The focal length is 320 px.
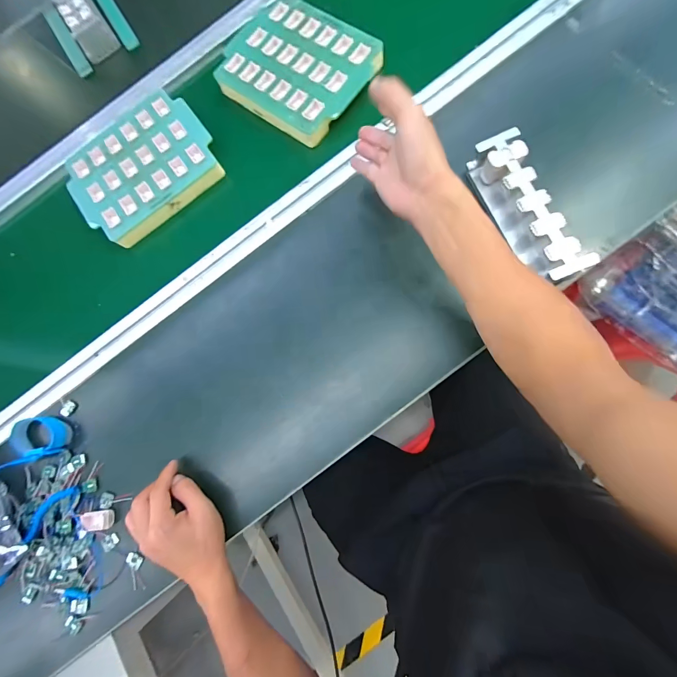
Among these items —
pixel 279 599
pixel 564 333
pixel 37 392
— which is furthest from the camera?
pixel 279 599

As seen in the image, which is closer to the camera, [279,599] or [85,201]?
[85,201]

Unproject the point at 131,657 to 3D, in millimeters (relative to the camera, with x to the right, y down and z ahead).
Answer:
(-307, 473, 473)

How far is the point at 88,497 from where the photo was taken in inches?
16.71

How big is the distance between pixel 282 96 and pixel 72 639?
2.571 ft

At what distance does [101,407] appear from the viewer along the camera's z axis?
454 mm

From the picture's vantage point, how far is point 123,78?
589 millimetres

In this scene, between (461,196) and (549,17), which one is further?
(549,17)

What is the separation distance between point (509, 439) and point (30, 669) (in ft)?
2.349

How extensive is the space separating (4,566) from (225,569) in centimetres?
29.7

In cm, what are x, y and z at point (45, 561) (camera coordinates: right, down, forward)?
(-37.4, 28.5, 40.8)

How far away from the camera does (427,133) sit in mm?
287

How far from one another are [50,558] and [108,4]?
90.5 cm

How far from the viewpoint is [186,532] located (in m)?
0.348

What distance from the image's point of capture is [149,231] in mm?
501

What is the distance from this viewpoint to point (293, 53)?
488 millimetres

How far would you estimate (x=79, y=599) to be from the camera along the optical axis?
402mm

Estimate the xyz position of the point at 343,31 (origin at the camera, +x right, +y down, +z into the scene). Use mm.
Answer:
(8, -465, 483)

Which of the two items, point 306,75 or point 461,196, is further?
point 306,75

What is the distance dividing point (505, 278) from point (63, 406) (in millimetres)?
592

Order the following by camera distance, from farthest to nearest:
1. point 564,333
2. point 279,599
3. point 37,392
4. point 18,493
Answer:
point 279,599
point 37,392
point 18,493
point 564,333

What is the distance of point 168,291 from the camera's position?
457 millimetres

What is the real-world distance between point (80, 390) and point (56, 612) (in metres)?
0.282
